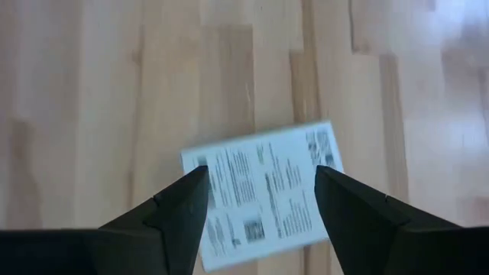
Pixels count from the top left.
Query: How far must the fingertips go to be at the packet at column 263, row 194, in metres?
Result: 0.076 metres
